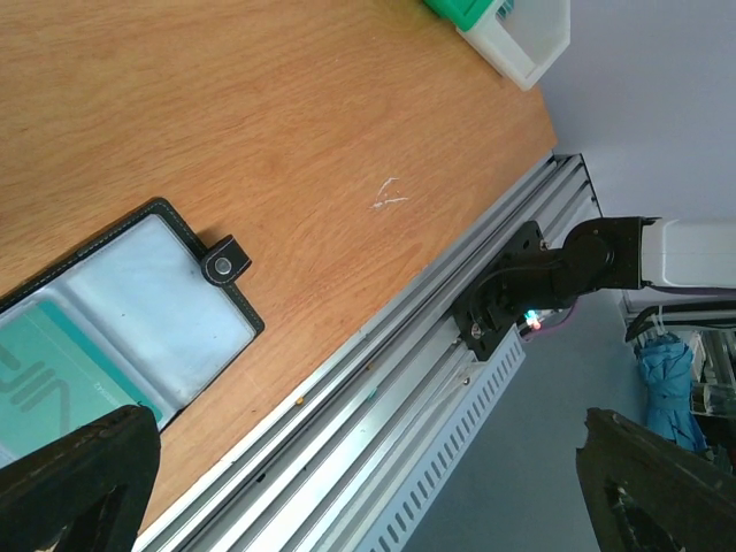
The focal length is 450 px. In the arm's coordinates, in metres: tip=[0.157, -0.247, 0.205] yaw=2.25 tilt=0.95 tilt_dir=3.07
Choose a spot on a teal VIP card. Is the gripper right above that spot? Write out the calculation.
Teal VIP card: pixel (60, 382)
Where the gripper would land: (120, 384)
Offset right in the picture: about -0.027 m
Offset up in the picture: about 0.001 m
Picture right, in the arm's axes = (cos(yaw), sin(yaw)) = (cos(2.25), sin(2.25)) = (-0.628, 0.778)
Picture up, in the arm's axes = (-sin(yaw), cos(yaw)) = (-0.778, -0.628)
Move = offset right * picture right + offset up * picture up = -0.027 * (-0.628, 0.778) + 0.001 * (-0.778, -0.628) = (0.016, -0.022) m
New position = tip + move = (0.157, -0.247) + (0.016, -0.022) = (0.173, -0.269) m
Length of the move = sqrt(0.016^2 + (-0.022)^2) = 0.027 m
Lined up (within 0.02 m)? 0.027 >= 0.02, so no
